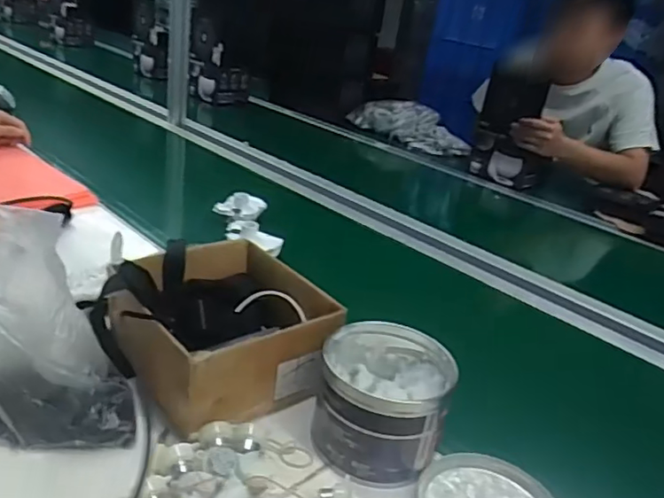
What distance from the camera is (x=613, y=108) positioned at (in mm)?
1398

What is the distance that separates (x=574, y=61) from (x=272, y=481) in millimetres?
1319

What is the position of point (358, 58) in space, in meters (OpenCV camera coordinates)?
(0.078, -0.570, 1.709)

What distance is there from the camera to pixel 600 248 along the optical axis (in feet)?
4.806

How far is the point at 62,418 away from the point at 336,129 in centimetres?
139.4

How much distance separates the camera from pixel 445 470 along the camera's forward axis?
556mm

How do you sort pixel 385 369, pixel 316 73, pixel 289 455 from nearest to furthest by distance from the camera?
pixel 289 455 < pixel 385 369 < pixel 316 73

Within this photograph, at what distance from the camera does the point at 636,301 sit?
4.464 feet

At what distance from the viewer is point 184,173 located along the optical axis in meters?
1.606

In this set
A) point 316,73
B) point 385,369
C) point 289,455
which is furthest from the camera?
point 316,73

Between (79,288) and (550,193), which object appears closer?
(79,288)

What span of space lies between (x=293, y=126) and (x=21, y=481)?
175.0cm

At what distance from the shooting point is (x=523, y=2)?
7.222ft

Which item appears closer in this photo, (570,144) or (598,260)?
(570,144)

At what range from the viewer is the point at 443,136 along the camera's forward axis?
5.389ft

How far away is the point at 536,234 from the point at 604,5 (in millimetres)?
605

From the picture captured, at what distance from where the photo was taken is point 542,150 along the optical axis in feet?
4.355

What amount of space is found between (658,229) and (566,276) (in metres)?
0.374

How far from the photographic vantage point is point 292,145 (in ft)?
6.977

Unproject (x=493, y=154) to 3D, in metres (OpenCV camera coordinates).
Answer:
(0.393, -0.230, 1.411)

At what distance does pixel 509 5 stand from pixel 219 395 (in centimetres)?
221.8

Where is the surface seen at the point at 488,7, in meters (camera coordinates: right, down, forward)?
(0.642, -0.992, 2.373)
